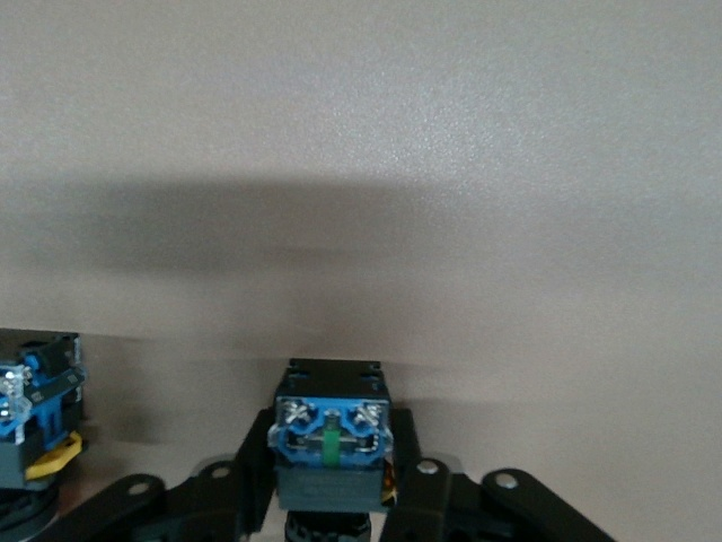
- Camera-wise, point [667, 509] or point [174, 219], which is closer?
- That's point [174, 219].
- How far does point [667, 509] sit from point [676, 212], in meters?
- About 0.12 m, straight-line.
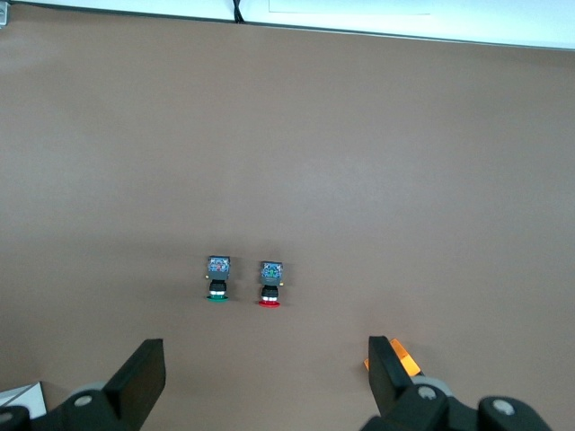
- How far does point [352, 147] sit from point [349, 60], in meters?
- About 0.16 m, straight-line.
